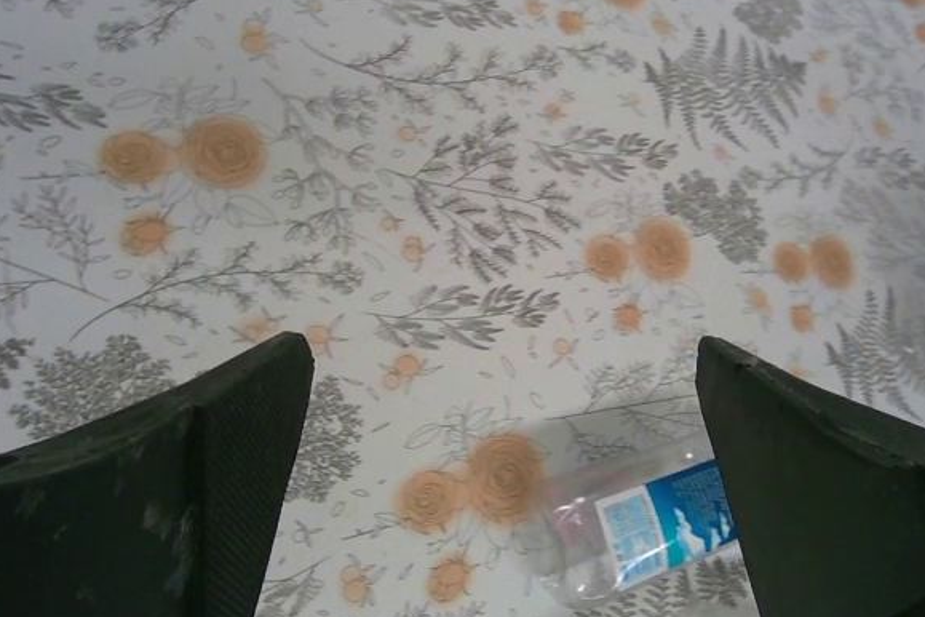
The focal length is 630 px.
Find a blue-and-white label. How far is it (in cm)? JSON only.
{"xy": [663, 523], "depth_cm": 29.4}
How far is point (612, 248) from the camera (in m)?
0.386
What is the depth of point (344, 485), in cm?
30.0
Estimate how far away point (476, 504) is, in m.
0.320
